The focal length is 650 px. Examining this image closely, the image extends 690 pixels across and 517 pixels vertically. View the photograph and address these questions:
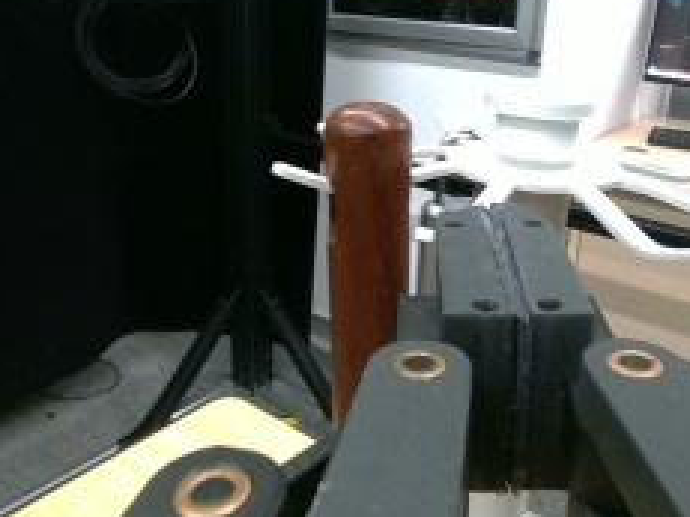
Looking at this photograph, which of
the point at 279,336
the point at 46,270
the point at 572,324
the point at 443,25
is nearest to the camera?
the point at 572,324

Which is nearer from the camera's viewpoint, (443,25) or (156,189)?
(443,25)

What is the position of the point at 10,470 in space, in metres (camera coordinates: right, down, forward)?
(-0.727, 0.464, 1.567)

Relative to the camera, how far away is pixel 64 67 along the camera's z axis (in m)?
1.40

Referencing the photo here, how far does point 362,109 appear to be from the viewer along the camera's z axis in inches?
6.14

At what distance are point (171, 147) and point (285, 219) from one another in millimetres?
322

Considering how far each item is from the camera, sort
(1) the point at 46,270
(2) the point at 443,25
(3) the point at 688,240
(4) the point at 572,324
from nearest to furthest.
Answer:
(4) the point at 572,324 < (3) the point at 688,240 < (2) the point at 443,25 < (1) the point at 46,270

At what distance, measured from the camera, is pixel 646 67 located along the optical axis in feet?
5.12

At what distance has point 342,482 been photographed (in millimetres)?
56

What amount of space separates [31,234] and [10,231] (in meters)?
0.04

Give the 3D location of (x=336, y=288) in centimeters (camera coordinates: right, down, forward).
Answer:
(-0.2, 0.8, 17.2)

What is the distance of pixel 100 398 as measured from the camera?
1.79 metres

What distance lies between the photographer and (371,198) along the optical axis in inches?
6.23

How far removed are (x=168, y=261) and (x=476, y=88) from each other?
2.974 feet

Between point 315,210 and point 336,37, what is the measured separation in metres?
0.46

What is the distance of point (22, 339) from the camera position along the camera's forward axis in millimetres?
1582

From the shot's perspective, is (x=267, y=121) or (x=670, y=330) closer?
(x=670, y=330)

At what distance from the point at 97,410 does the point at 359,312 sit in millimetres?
1739

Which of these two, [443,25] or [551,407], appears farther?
[443,25]

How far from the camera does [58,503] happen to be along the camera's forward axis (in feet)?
2.07

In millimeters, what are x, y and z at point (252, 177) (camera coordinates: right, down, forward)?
(-214, -194, 1581)

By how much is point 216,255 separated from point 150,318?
0.762 feet

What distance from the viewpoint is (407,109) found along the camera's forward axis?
5.257 feet
